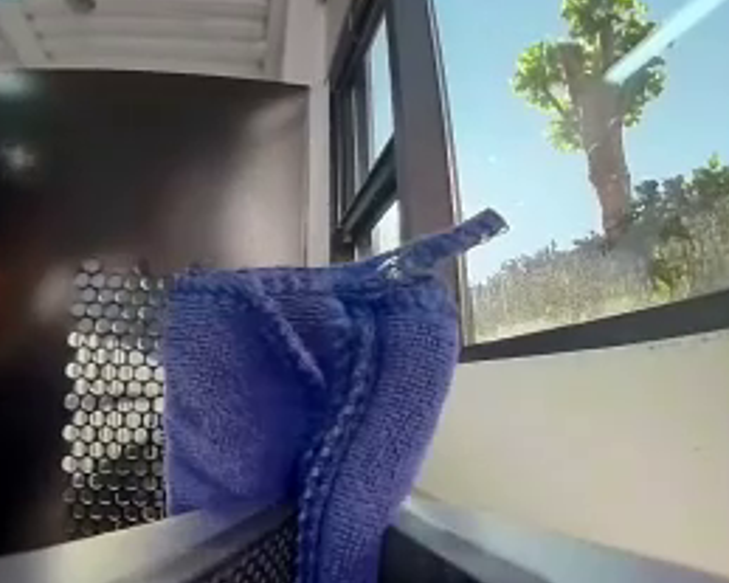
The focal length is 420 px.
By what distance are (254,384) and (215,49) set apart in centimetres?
381.1

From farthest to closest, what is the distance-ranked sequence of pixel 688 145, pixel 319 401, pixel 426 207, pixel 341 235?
pixel 341 235, pixel 426 207, pixel 688 145, pixel 319 401

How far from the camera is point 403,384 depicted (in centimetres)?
8.6

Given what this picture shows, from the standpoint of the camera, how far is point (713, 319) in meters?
0.383

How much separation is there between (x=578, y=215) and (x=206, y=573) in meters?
0.831

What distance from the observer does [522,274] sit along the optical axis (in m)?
0.872

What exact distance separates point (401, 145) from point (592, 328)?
0.743 metres

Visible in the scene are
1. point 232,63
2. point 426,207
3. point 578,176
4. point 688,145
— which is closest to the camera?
point 688,145

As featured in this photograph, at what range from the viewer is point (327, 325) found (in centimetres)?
9.3

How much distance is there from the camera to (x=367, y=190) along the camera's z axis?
5.222 feet

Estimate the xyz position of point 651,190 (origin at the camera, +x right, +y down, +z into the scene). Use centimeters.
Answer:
(46.8, -16.1, 61.4)

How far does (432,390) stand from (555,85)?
3.073 feet

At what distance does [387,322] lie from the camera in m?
0.088

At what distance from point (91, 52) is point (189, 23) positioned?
94.4 centimetres

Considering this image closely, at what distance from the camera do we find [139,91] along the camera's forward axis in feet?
0.408

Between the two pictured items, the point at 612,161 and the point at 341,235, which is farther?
the point at 341,235

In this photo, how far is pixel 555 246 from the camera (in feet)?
2.599

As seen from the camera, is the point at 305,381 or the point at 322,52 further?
the point at 322,52

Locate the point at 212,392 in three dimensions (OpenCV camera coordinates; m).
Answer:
(-0.036, 0.024, 0.095)

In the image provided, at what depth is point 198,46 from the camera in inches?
119.25

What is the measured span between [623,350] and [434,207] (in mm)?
655

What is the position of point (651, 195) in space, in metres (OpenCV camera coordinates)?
(0.466, -0.152, 0.613)

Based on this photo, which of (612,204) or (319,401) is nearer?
(319,401)
